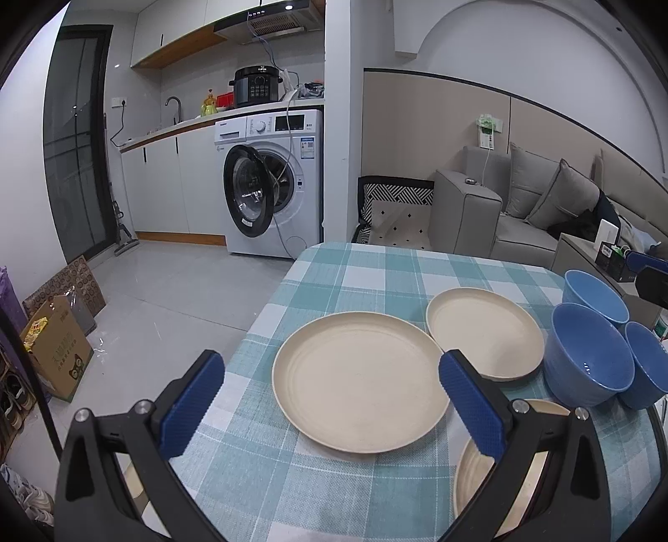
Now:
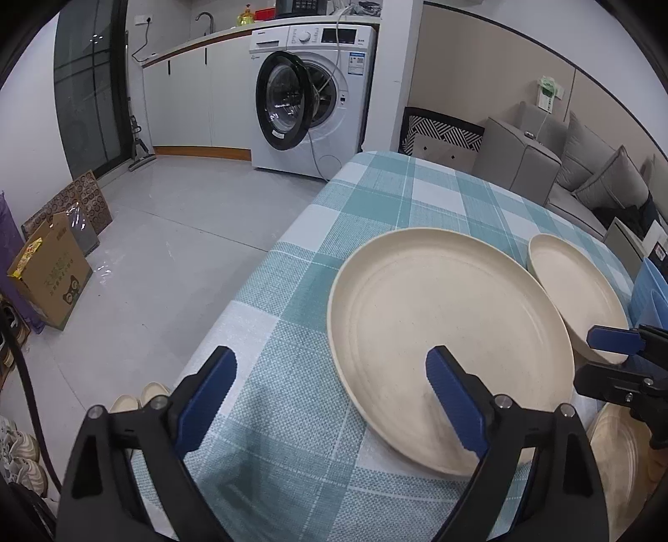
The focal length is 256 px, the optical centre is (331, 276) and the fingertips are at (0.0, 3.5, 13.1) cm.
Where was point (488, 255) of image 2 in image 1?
[391, 323]
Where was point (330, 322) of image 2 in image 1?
[273, 380]
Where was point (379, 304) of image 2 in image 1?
[307, 367]
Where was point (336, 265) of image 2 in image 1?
[283, 345]
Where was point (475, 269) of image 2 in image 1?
[380, 334]
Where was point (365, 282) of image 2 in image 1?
[297, 355]
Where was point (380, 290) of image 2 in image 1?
[307, 358]
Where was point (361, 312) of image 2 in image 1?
[295, 372]
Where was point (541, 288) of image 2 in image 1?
[429, 337]
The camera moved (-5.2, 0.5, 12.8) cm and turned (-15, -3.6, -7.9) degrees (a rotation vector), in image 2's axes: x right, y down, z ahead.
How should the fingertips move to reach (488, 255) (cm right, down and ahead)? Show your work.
In image 1: (391, 323)
Lens distortion: too large to triangulate
Depth ≈ 20.3 cm
Right of the camera ≈ 14.4 cm
Down from the camera ≈ -1.9 cm
From the fingertips = (right, down, depth) − fingertips = (14.4, -1.9, 20.3) − (0.0, 3.5, 13.1) = (14.4, -5.4, 7.2) cm
Between the fingers? no
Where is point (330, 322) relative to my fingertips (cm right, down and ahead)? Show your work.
In image 1: (273, 380)
Lens distortion: too large to triangulate
Depth ≈ 13.7 cm
Right of the camera = (x − centre x) × depth / focal length = (330 − 331) × 13.7 / 256 = -0.1 cm
Down from the camera = (y − centre y) × depth / focal length = (322 − 276) × 13.7 / 256 = 2.5 cm
From the fingertips = (right, down, depth) − fingertips = (-0.1, 2.5, 13.7) − (0.0, 3.5, 13.1) = (-0.1, -1.0, 0.6) cm
Between the fingers? maybe
